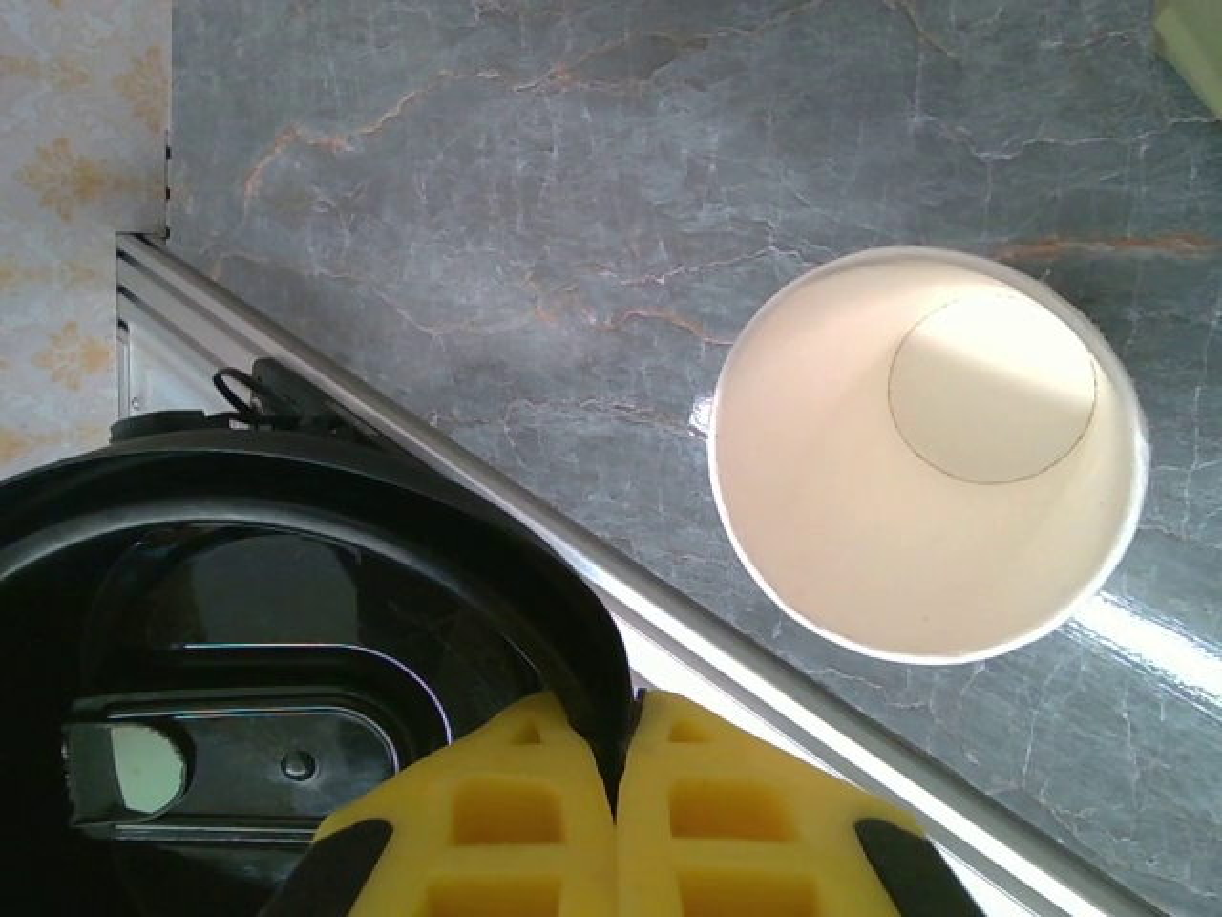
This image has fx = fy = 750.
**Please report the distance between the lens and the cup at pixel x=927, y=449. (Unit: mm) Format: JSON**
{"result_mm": 252}

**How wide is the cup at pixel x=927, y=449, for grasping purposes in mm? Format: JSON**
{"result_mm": 85}

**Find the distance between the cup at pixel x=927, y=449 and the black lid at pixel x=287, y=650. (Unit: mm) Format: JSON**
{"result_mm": 214}

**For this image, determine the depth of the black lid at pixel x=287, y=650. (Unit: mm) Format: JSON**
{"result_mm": 102}

